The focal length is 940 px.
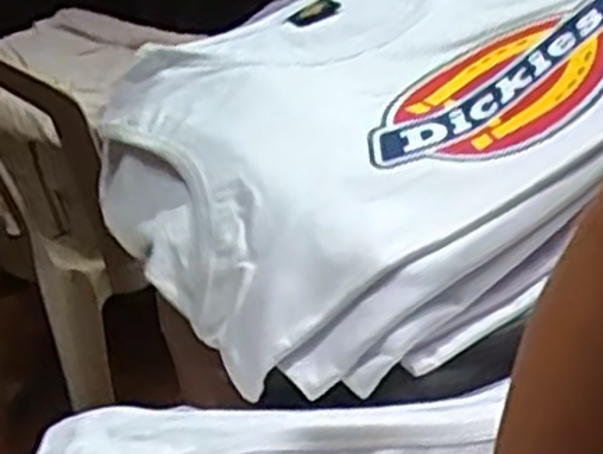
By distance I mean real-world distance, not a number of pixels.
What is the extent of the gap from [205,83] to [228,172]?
0.518 ft

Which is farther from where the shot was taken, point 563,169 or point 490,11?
point 490,11

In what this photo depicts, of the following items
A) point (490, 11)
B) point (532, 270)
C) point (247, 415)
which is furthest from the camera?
point (490, 11)

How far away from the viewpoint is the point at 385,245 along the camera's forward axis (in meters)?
0.555

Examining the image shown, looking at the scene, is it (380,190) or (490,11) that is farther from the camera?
(490,11)

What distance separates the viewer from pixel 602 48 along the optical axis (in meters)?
0.659

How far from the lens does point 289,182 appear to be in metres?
0.612

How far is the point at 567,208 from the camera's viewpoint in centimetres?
58.1

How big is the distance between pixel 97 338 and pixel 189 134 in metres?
0.812

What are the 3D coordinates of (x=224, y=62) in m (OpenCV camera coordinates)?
(-0.064, -0.133, 0.788)

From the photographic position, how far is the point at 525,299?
573 mm

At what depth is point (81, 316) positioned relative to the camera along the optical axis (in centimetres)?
138.0

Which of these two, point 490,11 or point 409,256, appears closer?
point 409,256

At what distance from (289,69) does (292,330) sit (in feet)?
0.961

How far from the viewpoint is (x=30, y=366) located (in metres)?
1.843

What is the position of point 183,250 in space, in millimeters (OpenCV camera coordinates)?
(-77, 16, 614)

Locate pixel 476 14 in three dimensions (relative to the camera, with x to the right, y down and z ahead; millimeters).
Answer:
(136, -163, 762)

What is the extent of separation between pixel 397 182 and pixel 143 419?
216mm

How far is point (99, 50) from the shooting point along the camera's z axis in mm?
1364

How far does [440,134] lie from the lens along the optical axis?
0.647 m

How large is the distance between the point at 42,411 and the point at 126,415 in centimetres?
135.9

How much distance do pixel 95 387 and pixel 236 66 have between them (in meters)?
0.862

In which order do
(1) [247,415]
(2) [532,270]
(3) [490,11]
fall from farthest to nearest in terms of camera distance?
(3) [490,11]
(2) [532,270]
(1) [247,415]
